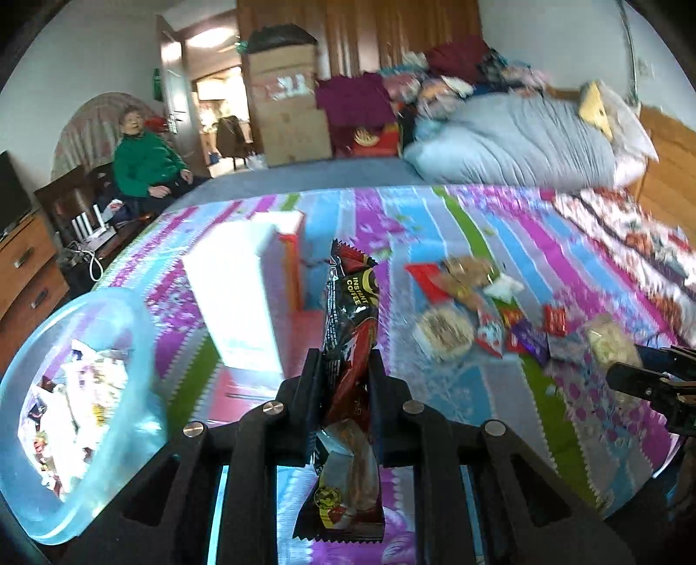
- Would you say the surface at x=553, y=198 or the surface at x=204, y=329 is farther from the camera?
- Of the surface at x=553, y=198 and the surface at x=204, y=329, the one with the larger depth is the surface at x=553, y=198.
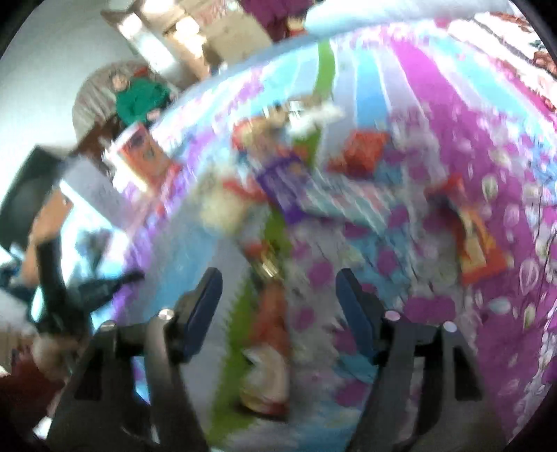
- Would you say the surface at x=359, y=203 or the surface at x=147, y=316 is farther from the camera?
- Of the surface at x=359, y=203 and the surface at x=147, y=316, the one with the larger depth is the surface at x=147, y=316.
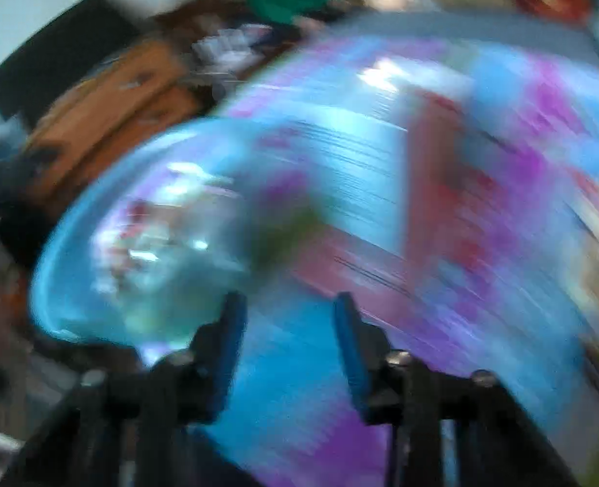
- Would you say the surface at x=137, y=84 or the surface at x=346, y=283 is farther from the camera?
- Of the surface at x=137, y=84 and the surface at x=346, y=283, the one with the larger depth is the surface at x=137, y=84.
